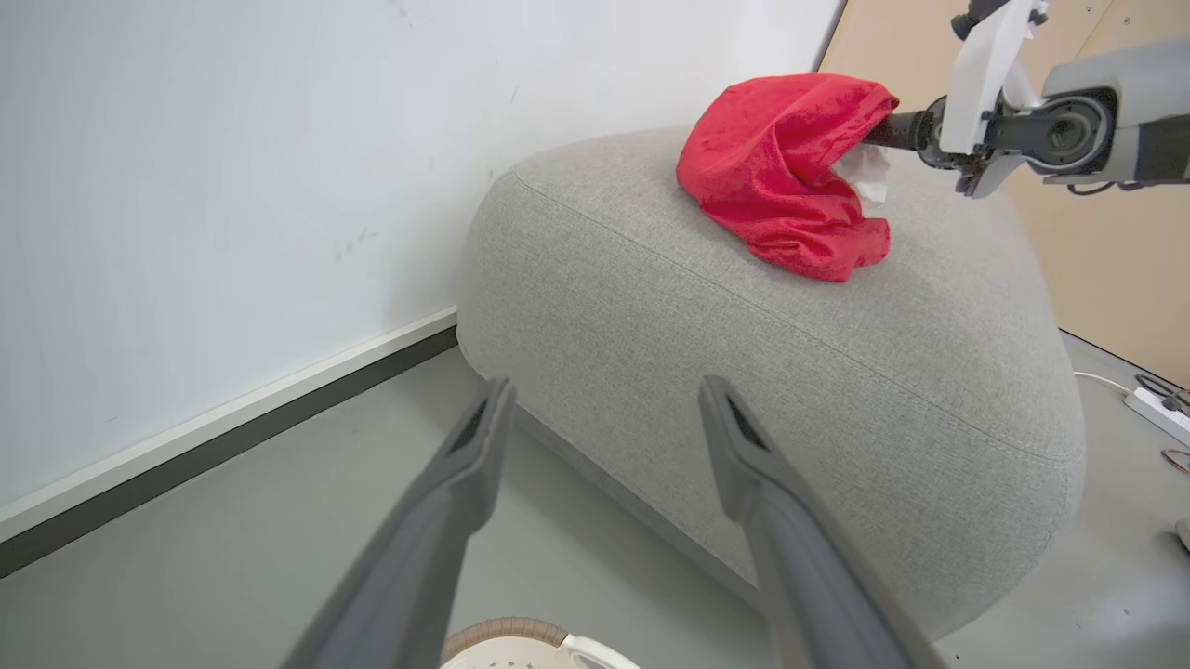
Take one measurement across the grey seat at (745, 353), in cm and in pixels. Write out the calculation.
Real size: about 52.7 cm
Edge pixels: (461, 276), (1084, 446)
Apparent size = sqrt((1084 - 461)^2 + (446 - 276)^2) = 646 px
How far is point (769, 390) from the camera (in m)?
0.324
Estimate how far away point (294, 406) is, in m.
0.522
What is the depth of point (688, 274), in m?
0.353
